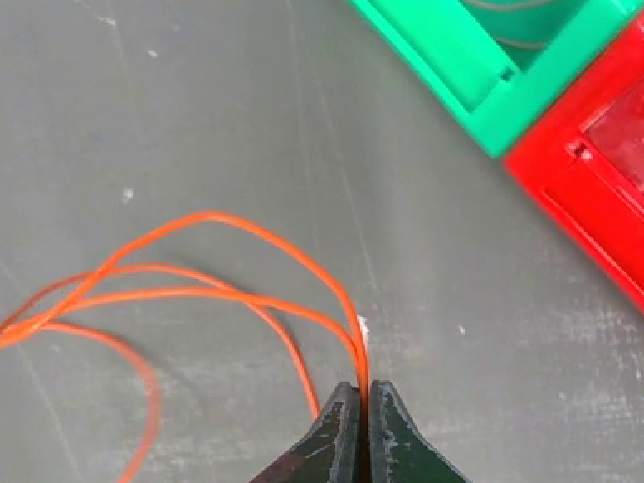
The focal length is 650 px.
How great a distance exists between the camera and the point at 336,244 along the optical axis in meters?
0.25

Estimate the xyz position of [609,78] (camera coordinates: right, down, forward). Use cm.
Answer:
(7.2, -4.1, 16.0)

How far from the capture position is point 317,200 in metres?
0.25

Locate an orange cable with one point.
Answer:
(299, 263)

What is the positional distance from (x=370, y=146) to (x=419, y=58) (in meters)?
0.05

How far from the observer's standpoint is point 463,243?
234 mm

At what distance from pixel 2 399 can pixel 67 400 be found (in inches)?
1.20

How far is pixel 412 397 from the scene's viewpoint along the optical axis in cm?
24.0

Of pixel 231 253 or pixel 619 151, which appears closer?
pixel 619 151

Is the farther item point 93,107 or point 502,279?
point 93,107

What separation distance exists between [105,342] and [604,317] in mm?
195

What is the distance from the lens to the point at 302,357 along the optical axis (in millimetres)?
250

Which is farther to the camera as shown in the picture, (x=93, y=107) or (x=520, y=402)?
(x=93, y=107)

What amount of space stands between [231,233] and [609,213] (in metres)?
0.14

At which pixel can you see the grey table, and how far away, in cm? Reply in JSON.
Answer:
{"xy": [52, 87], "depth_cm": 27.3}

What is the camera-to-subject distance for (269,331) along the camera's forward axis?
253mm

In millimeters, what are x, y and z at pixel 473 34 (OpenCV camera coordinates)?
(44, -59, 189)

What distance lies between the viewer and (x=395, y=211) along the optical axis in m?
0.24

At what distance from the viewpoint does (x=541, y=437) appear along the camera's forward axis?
0.23 metres
